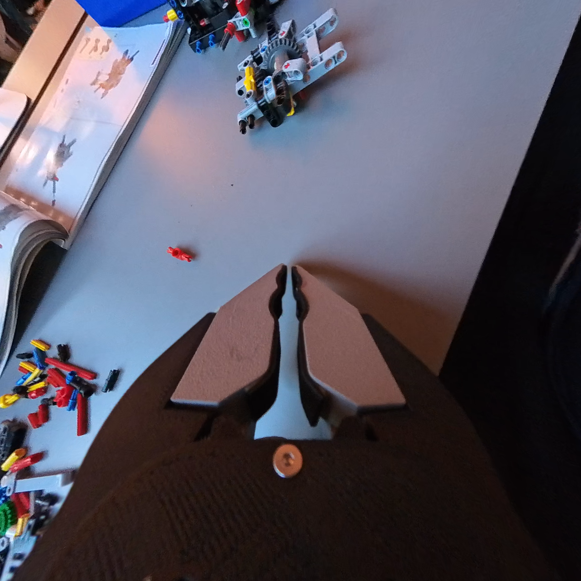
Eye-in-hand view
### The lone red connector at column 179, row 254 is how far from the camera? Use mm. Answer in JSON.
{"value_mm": 183}

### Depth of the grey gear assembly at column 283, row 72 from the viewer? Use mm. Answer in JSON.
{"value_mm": 167}

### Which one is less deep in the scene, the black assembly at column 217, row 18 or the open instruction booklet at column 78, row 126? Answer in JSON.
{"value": "black assembly"}

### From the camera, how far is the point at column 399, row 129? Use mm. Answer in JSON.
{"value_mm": 152}

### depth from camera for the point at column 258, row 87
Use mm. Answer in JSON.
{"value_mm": 179}

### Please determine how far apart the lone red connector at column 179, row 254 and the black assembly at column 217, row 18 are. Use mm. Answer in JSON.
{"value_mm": 223}

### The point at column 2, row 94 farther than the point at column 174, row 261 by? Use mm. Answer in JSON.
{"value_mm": 213}

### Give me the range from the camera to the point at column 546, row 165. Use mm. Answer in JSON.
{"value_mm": 121}

